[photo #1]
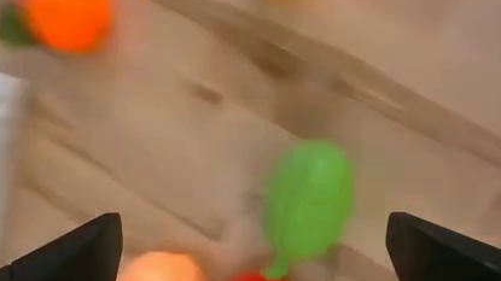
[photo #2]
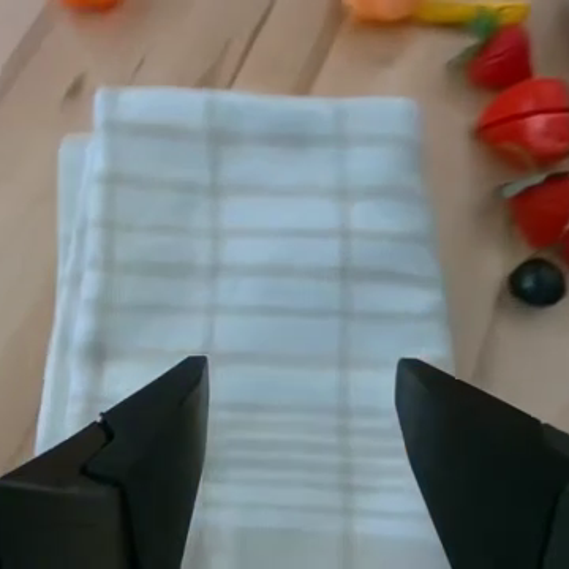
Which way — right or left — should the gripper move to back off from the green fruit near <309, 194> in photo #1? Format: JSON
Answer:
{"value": "left"}
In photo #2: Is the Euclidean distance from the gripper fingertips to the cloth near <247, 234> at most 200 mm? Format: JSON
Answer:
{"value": true}
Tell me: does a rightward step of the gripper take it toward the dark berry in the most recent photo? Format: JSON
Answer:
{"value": true}
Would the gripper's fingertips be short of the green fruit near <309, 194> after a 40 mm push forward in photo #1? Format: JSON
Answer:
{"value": true}
